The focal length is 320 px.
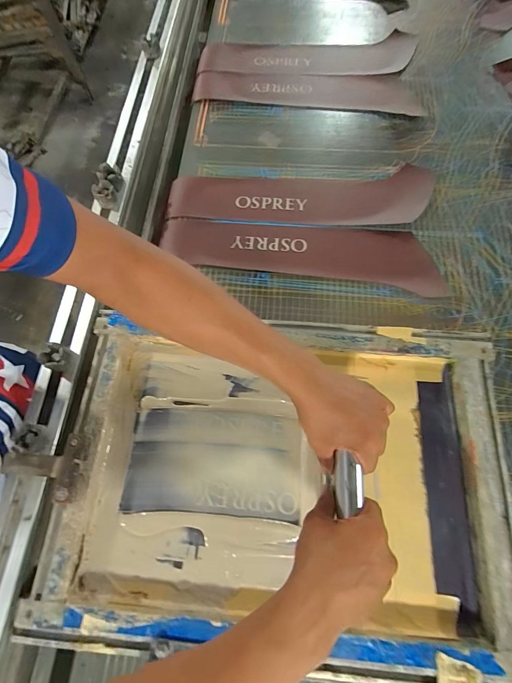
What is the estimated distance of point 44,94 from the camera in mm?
1774

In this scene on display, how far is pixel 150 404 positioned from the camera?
1.486ft

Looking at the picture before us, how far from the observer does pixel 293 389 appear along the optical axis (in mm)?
313

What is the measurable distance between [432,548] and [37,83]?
254.7 cm

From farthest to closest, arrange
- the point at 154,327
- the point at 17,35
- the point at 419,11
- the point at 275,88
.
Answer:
1. the point at 17,35
2. the point at 419,11
3. the point at 275,88
4. the point at 154,327

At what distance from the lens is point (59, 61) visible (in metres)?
1.615

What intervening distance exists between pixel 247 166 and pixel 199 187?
10.0 centimetres

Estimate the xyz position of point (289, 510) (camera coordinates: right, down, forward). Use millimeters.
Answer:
(42, 212, 403)

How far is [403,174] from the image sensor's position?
24.03 inches

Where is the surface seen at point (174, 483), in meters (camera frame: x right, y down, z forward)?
(-0.107, 0.185, 0.417)

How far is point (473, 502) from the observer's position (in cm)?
38.6

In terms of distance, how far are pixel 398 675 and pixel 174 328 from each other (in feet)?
1.375

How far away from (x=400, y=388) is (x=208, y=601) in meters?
0.360

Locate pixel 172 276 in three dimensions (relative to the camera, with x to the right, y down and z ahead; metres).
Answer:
(-0.076, -0.058, 0.291)

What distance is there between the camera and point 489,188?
0.602m

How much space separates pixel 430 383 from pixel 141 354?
42.1 cm

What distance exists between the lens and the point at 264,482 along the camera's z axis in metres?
0.416

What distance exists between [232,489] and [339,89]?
2.740ft

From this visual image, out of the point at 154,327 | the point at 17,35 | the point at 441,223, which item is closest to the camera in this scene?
the point at 154,327

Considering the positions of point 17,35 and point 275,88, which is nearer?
point 275,88

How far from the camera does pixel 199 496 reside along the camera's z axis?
1.350 ft

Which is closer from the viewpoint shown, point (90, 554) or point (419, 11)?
point (90, 554)
